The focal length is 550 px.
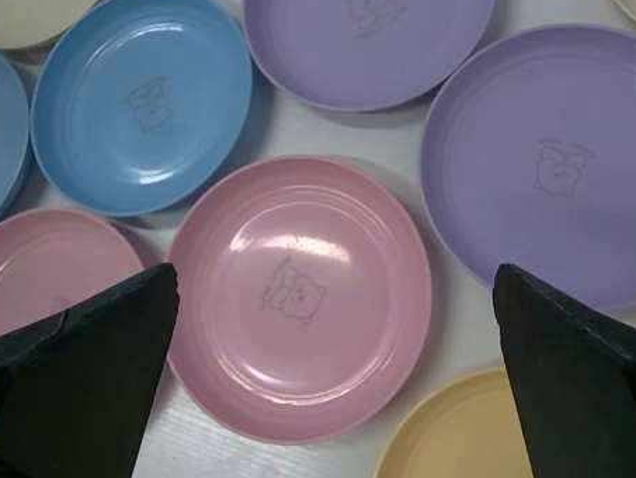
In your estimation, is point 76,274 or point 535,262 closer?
point 535,262

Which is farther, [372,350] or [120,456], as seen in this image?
[372,350]

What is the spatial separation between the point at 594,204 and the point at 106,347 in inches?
13.54

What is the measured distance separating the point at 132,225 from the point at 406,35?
265 mm

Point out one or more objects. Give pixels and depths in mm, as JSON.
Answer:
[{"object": "pink plate", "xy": [299, 294], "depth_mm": 408}]

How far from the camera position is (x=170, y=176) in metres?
0.452

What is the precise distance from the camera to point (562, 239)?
366 mm

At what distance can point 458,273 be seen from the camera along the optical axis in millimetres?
381

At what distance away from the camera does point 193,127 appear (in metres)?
0.454

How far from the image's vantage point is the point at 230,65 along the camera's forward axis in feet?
1.476

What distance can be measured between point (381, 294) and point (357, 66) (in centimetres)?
17.7

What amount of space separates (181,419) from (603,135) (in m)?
0.364

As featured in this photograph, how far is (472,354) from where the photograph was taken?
1.215 ft

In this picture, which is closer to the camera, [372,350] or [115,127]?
[372,350]

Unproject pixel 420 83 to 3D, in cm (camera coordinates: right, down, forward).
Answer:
(7.7, -11.7, 40.7)

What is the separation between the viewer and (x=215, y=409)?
39.6 centimetres

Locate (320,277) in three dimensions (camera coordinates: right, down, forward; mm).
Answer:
(2, 28, 406)

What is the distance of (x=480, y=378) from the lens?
354mm
